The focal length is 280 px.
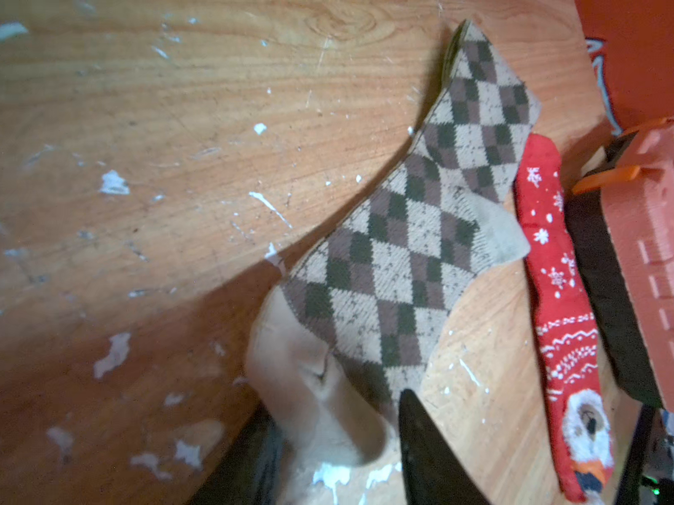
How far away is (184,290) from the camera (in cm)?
8.6

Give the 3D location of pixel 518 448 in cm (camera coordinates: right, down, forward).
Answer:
(10.8, 10.9, 17.3)

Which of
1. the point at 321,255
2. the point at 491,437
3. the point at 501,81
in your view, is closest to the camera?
the point at 321,255

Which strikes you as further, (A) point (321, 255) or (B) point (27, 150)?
(A) point (321, 255)

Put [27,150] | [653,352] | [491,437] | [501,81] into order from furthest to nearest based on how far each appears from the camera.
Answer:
[653,352] > [501,81] > [491,437] > [27,150]

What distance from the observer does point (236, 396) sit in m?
0.091

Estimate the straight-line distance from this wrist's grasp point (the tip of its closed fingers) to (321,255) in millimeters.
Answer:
49

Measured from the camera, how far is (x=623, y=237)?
0.211 meters

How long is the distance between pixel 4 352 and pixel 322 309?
8.3cm

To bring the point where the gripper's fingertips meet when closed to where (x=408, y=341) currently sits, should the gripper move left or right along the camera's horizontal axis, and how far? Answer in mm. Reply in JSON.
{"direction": "right", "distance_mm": 32}

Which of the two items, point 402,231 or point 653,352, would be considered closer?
point 402,231

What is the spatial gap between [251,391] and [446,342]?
0.330 ft

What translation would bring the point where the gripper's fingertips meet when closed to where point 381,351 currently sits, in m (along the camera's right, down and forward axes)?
(0.020, -0.010, 0.021)

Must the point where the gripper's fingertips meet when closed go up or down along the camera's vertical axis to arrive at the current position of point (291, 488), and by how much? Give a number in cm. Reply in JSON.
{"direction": "down", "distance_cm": 2.7}

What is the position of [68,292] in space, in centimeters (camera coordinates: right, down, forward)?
(-6.9, 0.9, 7.1)

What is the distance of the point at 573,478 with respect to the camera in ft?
0.618

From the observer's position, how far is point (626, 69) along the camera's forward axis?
382 mm

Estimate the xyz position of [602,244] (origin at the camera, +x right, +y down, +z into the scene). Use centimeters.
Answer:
(20.5, -0.6, 22.2)

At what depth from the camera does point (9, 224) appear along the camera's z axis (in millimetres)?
67

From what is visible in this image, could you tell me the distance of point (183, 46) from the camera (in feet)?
0.303

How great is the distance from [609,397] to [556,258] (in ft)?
0.486

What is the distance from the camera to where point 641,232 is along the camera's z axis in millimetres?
204

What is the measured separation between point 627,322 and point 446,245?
205 millimetres

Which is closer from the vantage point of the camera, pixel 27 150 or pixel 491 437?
pixel 27 150

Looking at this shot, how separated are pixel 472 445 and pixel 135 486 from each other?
0.490ft

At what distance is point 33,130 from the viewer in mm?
71
